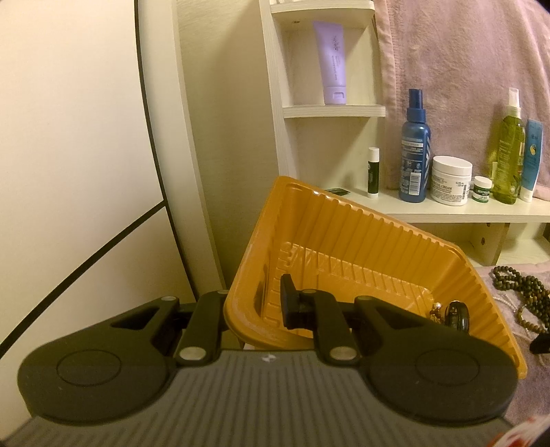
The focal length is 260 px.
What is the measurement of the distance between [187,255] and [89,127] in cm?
29.3

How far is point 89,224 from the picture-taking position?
10.10 inches

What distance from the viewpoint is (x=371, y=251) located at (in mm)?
289

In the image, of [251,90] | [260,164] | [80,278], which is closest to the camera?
[80,278]

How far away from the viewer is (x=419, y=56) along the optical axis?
266mm

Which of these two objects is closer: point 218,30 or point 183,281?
point 218,30

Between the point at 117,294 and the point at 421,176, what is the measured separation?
443 millimetres

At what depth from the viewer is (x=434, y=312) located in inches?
9.60

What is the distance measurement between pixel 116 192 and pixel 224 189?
7.54 inches

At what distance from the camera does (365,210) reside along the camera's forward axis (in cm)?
27.8

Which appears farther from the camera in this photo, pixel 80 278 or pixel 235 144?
pixel 235 144

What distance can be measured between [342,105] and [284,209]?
5.35 inches

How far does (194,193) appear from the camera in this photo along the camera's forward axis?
0.410m

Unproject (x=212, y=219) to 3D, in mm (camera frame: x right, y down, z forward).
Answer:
(-106, 3, 475)

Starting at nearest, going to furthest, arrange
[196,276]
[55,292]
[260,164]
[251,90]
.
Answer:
[55,292]
[251,90]
[260,164]
[196,276]

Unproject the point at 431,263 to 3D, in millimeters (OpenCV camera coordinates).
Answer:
(214, 60, 284)

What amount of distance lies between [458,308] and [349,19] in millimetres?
359

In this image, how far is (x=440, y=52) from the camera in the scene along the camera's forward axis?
0.251 meters

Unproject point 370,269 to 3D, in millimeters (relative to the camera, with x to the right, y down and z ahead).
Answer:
(125, 63, 294)

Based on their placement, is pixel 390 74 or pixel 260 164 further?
pixel 260 164

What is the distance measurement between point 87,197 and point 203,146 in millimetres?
214

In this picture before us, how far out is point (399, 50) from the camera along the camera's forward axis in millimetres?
271

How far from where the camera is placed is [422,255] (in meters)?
0.283
